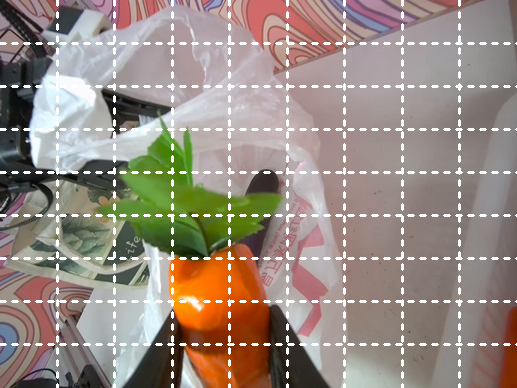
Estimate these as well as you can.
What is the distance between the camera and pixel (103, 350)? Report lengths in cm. Along the camera's viewing axis, pixel (103, 350) is 41.9 centimetres out.
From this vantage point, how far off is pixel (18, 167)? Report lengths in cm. The camera is separated from pixel (18, 167) by 12.9 centimetres.
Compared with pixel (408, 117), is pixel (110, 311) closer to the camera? No
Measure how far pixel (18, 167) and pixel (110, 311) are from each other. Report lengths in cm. distance from pixel (18, 167) to pixel (110, 311) is roughly 46.6 centimetres
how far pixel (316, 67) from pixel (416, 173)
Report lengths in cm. Taking depth into account, pixel (316, 67) and pixel (416, 173) are 30.3 centimetres apart.
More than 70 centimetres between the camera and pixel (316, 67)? No
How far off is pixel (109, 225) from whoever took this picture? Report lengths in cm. Pixel (109, 225) lies at roughly 31.4 centimetres from the camera.
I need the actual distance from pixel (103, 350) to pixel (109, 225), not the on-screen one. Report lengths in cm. Measured point to point, pixel (103, 350) and pixel (109, 225) are 30.1 centimetres apart.
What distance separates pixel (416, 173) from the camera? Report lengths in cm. Relative to the camera, pixel (416, 173) sits at a depth of 29.9 centimetres.
